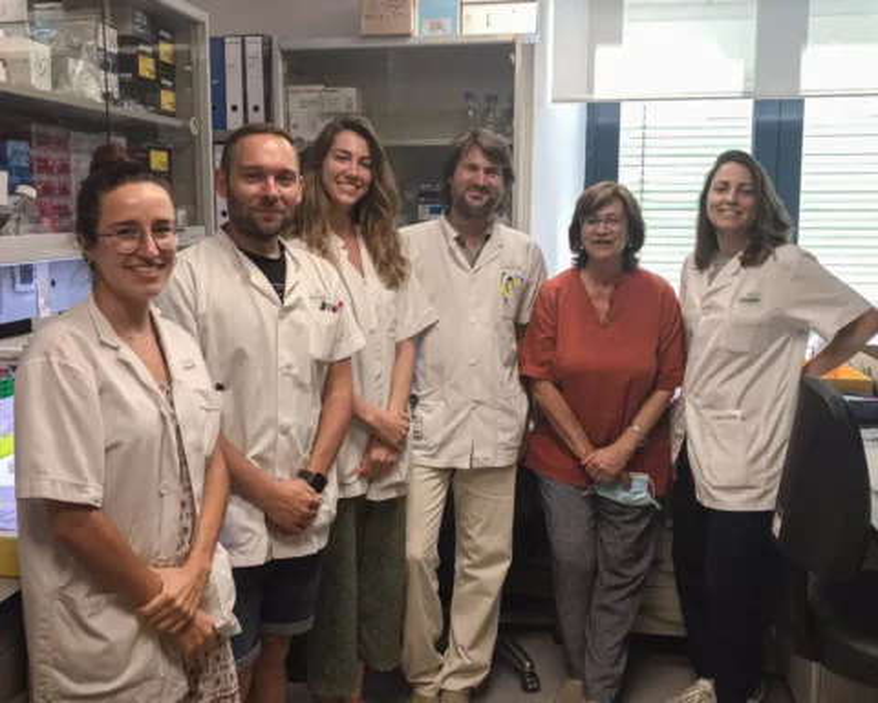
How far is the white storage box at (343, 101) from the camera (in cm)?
311.1
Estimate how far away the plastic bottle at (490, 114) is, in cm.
315.6
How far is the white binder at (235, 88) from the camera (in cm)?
302.5
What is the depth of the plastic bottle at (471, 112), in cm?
317.8
